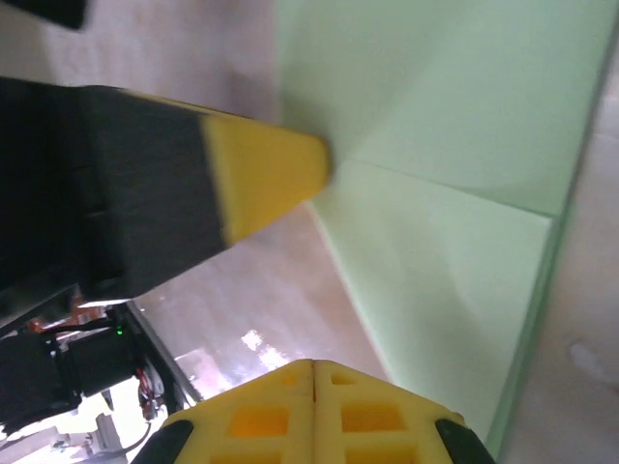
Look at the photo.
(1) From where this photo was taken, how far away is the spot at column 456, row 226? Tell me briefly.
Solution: Somewhere near 95 mm.
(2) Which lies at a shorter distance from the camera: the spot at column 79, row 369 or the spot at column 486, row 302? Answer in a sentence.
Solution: The spot at column 486, row 302 is closer to the camera.
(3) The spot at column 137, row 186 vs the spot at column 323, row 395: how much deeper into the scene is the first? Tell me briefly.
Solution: Just about 29 mm.
